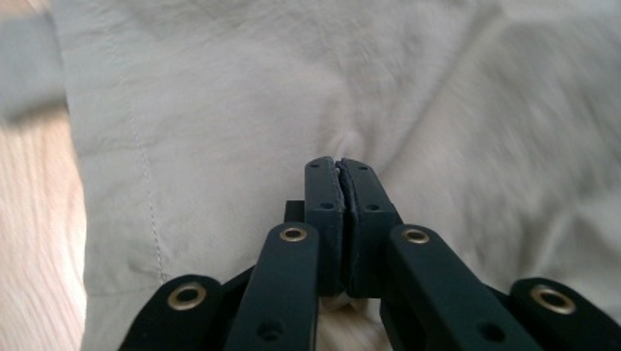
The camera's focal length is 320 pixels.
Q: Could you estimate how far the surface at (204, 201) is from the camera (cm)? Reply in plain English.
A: It's about 13.5 centimetres away.
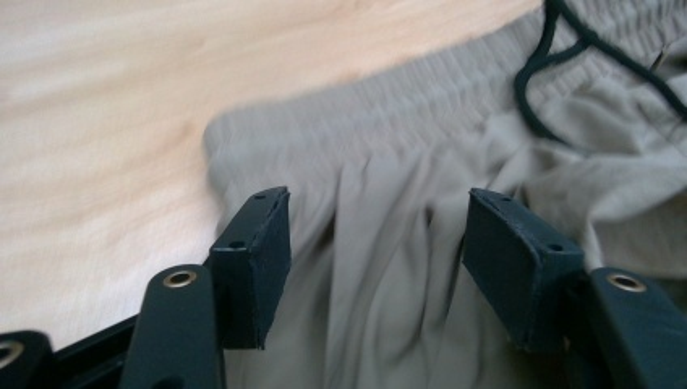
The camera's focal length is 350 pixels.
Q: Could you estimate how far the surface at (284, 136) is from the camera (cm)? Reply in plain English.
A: It's about 16.5 centimetres away.
